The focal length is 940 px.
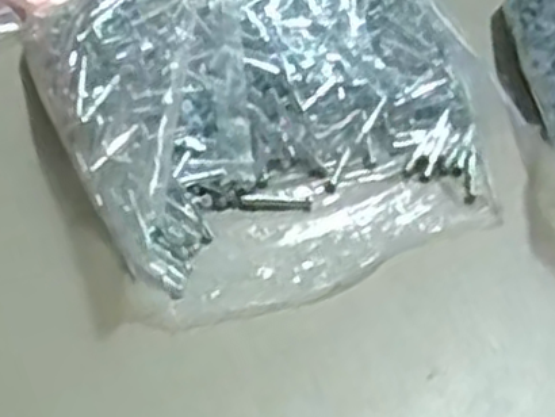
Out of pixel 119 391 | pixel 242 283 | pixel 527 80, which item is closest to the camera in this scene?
pixel 119 391

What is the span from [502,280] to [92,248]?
0.605 feet

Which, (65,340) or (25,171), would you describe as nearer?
(65,340)

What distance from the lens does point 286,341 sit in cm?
39.9

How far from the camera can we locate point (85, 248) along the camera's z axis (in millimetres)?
415

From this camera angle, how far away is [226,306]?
0.40 m

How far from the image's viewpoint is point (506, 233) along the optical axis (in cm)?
44.1

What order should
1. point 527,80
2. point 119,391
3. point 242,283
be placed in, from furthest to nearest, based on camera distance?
point 527,80 > point 242,283 > point 119,391

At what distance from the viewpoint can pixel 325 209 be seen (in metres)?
0.45

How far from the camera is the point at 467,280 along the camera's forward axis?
0.42 meters

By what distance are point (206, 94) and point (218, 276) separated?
3.52 inches

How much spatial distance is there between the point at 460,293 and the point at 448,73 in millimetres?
122

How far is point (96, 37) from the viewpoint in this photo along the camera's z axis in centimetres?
44.3

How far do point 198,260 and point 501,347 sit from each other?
13.6cm

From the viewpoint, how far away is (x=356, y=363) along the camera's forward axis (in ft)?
1.30

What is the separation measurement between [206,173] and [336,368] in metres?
0.11

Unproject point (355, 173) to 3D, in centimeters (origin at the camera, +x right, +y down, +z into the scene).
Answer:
(3.8, -1.7, 45.9)

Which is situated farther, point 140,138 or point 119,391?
point 140,138

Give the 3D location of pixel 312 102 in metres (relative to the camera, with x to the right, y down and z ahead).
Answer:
(0.017, -0.052, 0.460)

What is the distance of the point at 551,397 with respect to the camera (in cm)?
38.6

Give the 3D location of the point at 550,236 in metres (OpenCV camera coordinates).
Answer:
(0.128, 0.013, 0.443)

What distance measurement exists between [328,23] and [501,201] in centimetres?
12.1
